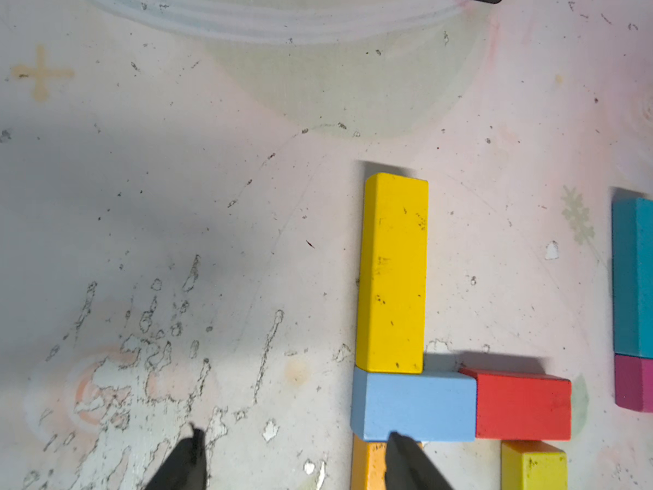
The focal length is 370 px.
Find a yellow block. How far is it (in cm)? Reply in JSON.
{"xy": [391, 307], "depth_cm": 17.6}
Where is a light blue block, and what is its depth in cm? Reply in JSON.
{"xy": [423, 407], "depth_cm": 17.5}
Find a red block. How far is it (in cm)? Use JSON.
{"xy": [522, 402], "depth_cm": 18.9}
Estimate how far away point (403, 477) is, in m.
0.078
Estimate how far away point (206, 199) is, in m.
0.174
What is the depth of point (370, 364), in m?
0.171
